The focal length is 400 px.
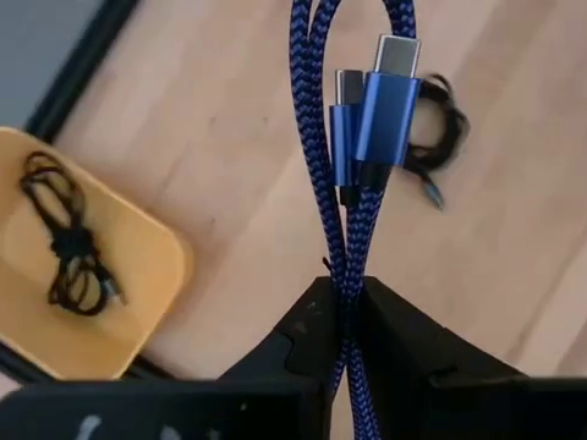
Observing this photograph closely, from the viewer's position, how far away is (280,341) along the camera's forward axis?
2.62 inches

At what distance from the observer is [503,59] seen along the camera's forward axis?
1.234 ft

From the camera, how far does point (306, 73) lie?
90 mm

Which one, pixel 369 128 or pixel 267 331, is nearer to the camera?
pixel 369 128

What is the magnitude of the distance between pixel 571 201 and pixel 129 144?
1.438 ft

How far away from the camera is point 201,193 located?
1.293 feet

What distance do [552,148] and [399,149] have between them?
1.216 feet

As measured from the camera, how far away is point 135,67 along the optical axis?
39.9cm

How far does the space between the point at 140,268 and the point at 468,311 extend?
324 millimetres

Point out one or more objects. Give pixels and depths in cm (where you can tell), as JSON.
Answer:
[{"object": "yellow bin", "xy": [152, 264], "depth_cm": 39.3}, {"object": "blue-purple folded cable", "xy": [346, 146]}, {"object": "loosely bundled black cable", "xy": [65, 238]}]

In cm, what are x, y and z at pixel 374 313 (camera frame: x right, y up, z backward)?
(1.8, -2.0, -8.5)

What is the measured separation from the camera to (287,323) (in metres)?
0.07

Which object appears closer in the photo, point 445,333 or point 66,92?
point 445,333

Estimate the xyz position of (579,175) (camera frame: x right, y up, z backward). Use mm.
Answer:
(279, 44, -371)

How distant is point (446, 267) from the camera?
0.38m

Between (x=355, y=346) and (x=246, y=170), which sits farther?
(x=246, y=170)

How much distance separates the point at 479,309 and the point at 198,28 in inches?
15.38

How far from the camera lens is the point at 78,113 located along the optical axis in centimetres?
40.2
